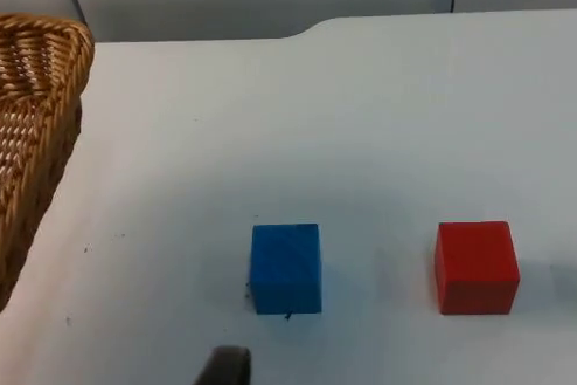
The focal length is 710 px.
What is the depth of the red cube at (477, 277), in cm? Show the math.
Physical size ≈ 6.6 cm
Edge pixels: (477, 222), (477, 314)
Size in the image = 314 − 222 = 92 px
Distance = focal length × physical size ÷ size in the image = 710 × 6.6 ÷ 92 = 50.9 cm
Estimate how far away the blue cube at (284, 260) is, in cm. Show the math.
Physical size ≈ 6.7 cm
Edge pixels: (284, 225), (284, 314)
Size in the image = 314 − 225 = 89 px
Distance = focal length × physical size ÷ size in the image = 710 × 6.7 ÷ 89 = 53.4 cm
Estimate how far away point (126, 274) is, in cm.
56.7
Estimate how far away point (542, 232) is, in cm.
55.6
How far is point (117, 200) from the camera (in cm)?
61.4
